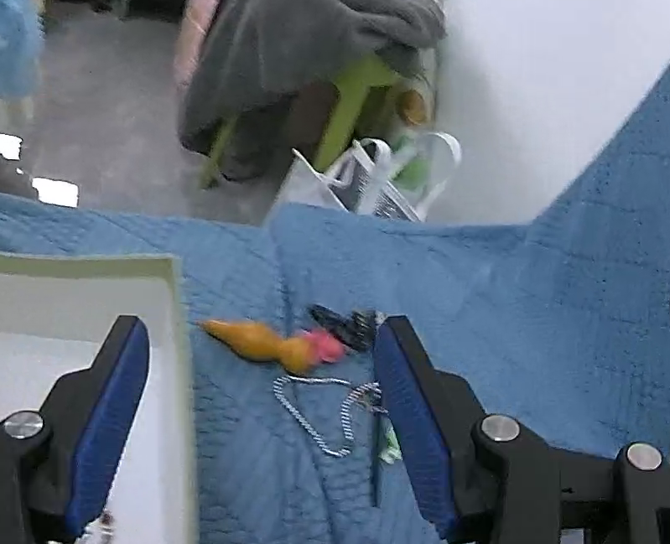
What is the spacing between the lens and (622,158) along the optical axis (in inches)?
20.83

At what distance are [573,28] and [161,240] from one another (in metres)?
0.678

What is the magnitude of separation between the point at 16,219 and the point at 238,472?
0.898 ft

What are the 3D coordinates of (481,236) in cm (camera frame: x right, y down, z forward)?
(17.9, -3.9, 61.1)

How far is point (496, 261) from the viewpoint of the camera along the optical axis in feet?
1.972

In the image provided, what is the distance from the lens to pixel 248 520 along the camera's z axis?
11.99 inches

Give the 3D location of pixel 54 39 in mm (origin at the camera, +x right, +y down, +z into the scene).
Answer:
(-798, -653, 1209)

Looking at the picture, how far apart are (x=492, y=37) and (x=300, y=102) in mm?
395

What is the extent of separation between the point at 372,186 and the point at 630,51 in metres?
0.419

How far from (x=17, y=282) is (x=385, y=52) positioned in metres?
0.685

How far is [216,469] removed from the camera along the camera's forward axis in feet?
1.045

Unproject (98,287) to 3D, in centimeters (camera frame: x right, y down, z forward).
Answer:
(-13.4, 1.1, 27.4)

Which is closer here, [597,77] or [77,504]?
[77,504]

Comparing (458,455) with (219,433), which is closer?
(458,455)

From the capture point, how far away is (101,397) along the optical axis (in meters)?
0.084

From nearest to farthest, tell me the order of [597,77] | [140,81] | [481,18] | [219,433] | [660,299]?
1. [219,433]
2. [660,299]
3. [597,77]
4. [481,18]
5. [140,81]

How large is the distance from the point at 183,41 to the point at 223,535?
1205mm

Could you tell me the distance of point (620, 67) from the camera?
607mm

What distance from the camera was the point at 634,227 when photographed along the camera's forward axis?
20.24 inches

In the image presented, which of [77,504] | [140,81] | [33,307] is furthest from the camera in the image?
[140,81]

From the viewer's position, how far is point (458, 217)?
952mm

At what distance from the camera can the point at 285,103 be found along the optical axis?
38.70 inches

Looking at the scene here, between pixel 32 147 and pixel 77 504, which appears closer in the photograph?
pixel 77 504
